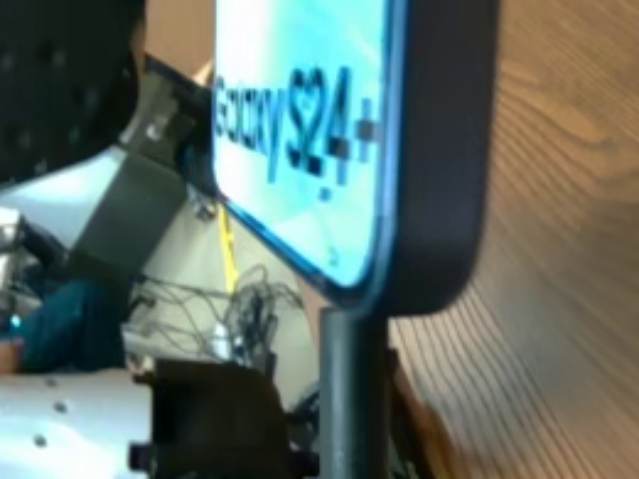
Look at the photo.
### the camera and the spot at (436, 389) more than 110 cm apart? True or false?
False.

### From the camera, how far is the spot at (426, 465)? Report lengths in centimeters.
45.7 cm.

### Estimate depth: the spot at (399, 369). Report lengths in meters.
0.521 m.

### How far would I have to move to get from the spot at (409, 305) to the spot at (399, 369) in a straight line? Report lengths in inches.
18.6 in.

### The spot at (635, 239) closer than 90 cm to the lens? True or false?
True.

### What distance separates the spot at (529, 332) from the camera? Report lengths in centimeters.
42.8 cm.

